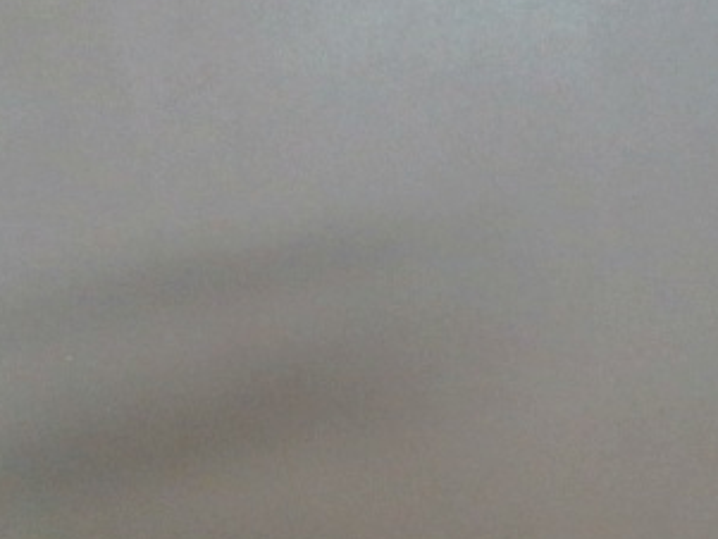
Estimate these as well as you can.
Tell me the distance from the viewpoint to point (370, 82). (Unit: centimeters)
Looks like 61.7 centimeters.

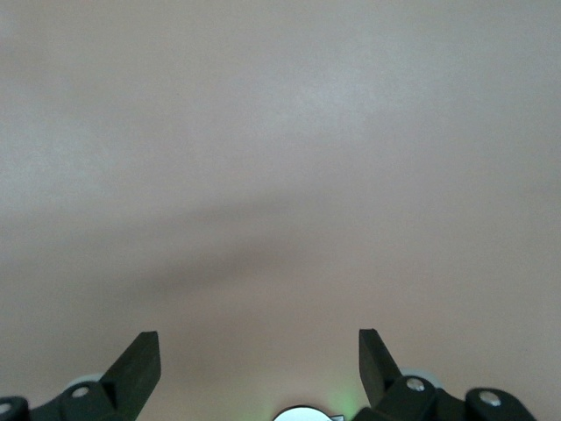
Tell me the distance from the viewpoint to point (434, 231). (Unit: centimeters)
Looks like 64.0 centimeters.

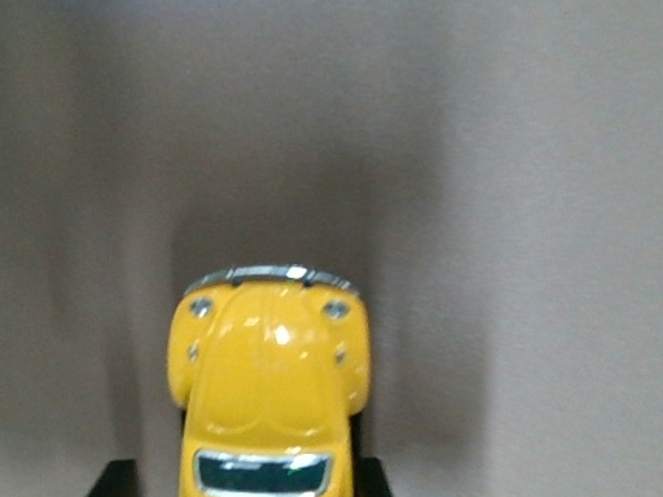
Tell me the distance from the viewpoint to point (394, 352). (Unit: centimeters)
Looks like 15.4 centimeters.

